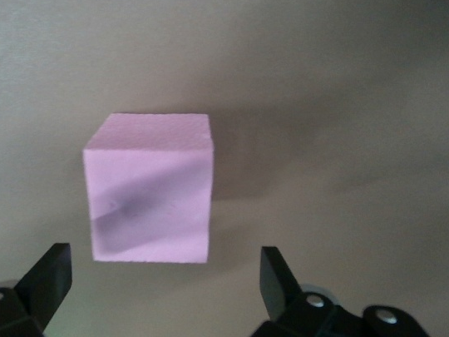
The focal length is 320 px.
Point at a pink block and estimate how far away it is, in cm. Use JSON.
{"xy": [151, 187], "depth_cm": 14.8}
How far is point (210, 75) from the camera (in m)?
0.189
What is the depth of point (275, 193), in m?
0.214
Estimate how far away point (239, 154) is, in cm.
20.5
